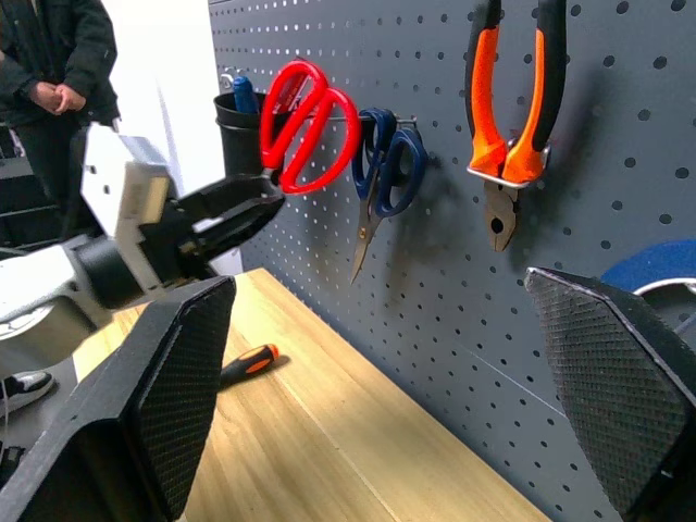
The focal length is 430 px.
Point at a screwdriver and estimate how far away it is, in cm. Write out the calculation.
Pixel: (245, 362)
Opposite edges: (242, 353), (253, 377)
Size in pixels = √((253 − 242)² + (377 − 353)²) = 26 px
Real size ≈ 3.0 cm
Depth = focal length × real size ÷ size in pixels = 430 × 3.0 ÷ 26 = 49.6 cm
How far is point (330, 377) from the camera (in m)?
0.489
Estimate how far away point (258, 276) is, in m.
0.704
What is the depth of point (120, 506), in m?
0.058
